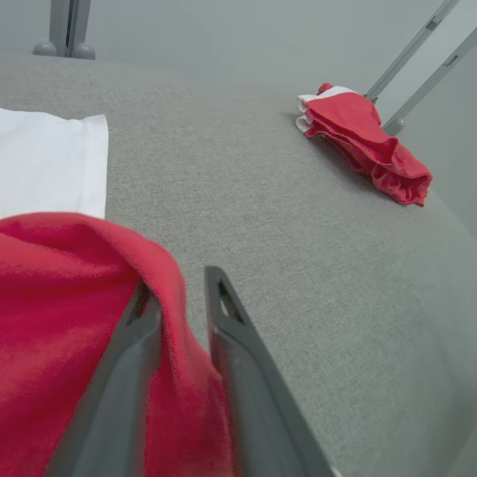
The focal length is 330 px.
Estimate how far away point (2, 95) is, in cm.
24.7
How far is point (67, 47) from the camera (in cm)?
59.2
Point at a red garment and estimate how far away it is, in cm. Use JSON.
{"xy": [344, 118], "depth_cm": 38.9}
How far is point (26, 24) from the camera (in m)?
0.520
